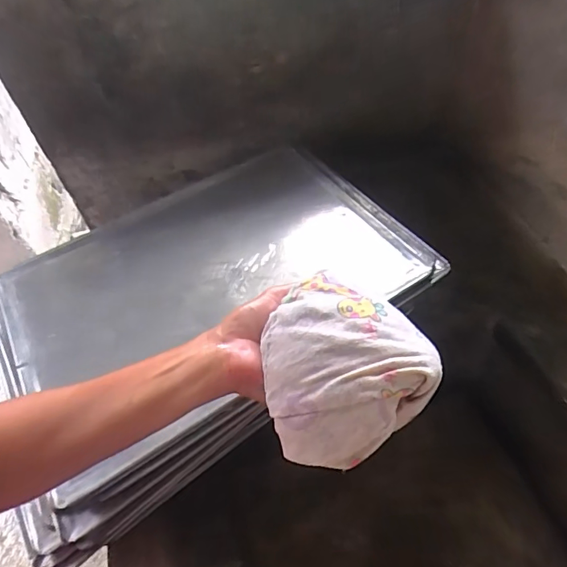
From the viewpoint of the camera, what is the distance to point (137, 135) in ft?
2.33

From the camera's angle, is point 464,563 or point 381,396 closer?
point 381,396

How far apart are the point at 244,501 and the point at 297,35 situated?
2.355 feet

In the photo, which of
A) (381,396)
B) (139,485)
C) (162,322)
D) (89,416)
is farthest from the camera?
(162,322)

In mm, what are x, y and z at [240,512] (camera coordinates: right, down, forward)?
(-65, 351, 730)

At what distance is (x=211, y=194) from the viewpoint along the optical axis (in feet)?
2.25

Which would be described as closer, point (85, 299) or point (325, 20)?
point (85, 299)

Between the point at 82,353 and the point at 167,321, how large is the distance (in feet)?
0.32

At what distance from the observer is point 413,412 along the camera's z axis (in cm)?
26.5

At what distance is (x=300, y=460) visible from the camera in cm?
26.9

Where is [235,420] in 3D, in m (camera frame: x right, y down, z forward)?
(-0.048, 0.139, 0.474)

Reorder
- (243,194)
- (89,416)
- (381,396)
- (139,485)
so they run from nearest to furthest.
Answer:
(381,396) → (89,416) → (139,485) → (243,194)

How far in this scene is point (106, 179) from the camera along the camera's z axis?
2.444 feet

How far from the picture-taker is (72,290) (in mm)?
579

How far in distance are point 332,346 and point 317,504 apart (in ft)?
1.86

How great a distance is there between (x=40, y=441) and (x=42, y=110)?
50.3 cm

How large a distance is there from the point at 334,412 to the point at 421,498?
22.60 inches

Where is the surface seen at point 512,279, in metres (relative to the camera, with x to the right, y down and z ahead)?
(0.354, -0.007, 0.680)

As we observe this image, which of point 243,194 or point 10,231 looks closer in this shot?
point 243,194

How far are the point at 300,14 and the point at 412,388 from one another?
0.58 m

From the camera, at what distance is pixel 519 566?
647mm

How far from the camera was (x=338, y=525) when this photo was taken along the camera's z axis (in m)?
0.72

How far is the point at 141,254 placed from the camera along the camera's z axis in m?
0.61
